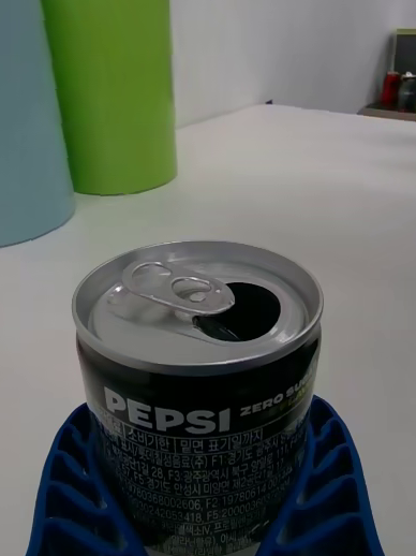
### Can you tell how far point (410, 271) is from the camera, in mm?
I'd estimate 344 mm.

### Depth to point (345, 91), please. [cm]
It's 129.5 cm away.

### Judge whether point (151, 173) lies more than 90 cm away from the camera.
no

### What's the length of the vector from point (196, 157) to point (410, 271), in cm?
It comes to 37.1 cm.

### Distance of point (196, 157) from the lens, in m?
Depth: 0.618 m.

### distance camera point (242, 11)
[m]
Estimated at 0.787 m.

